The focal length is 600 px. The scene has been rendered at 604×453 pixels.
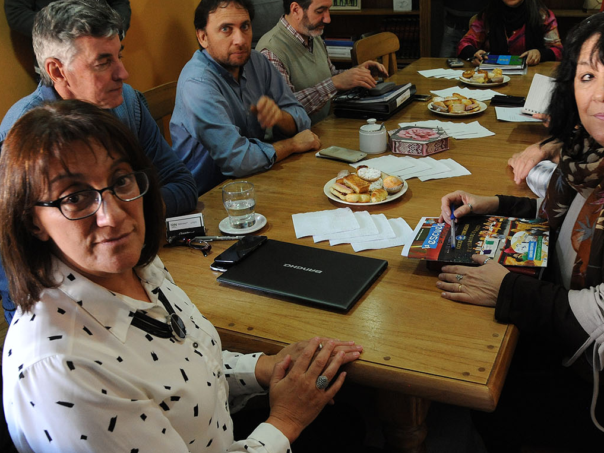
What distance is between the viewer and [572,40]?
4.29 feet

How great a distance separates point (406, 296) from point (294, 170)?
88cm

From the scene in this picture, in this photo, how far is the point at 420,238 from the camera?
1.41m

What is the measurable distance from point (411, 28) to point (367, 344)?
14.0 feet

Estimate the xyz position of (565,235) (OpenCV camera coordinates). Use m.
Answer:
(0.63, 0.02, 1.39)

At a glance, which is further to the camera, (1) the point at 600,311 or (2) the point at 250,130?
(2) the point at 250,130

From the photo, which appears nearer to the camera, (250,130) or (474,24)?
(250,130)

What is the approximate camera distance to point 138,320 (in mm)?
940

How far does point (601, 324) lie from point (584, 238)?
22 cm

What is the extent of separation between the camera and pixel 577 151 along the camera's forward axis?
132 centimetres

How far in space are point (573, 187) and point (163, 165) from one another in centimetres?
121

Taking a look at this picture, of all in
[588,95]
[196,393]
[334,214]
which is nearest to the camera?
[196,393]

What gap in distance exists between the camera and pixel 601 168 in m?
1.21

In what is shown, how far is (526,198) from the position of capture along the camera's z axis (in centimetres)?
161

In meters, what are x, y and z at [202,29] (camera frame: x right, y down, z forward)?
(-0.36, -0.72, 2.22)

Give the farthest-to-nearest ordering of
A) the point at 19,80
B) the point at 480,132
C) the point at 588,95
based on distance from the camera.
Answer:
1. the point at 19,80
2. the point at 480,132
3. the point at 588,95

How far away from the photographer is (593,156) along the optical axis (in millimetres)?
1240

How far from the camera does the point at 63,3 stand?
169cm

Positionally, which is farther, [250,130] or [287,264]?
[250,130]

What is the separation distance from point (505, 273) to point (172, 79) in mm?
3524

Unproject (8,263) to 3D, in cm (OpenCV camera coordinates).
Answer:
(-40, 5, 86)

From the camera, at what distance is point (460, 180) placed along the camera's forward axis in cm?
182

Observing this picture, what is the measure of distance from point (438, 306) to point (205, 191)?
1277 mm
